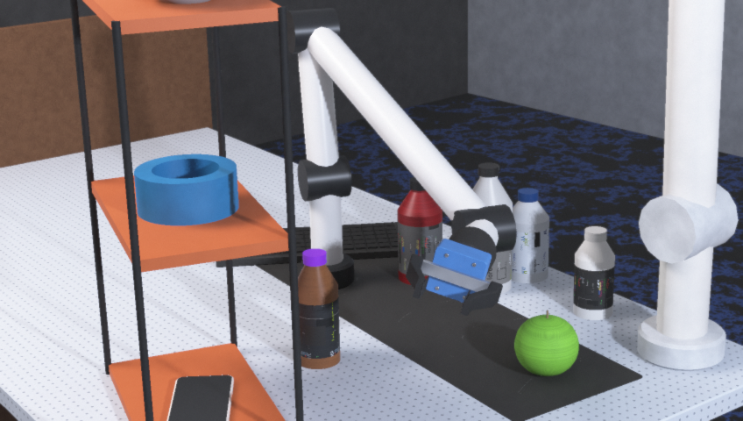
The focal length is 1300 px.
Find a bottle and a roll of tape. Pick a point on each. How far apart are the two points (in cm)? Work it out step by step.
Bottle: pixel (417, 227), depth ≈ 190.2 cm
Roll of tape: pixel (187, 193), depth ≈ 141.5 cm
Difference across the image ≈ 27.0 cm
Depth difference = 190.2 - 141.5 = 48.7 cm
Straight-line distance = √(difference across the image² + depth difference²) = √(27.0² + 48.7²) = 55.7 cm
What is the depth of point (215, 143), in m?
2.688
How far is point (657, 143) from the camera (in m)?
5.538
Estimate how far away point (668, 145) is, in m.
1.592
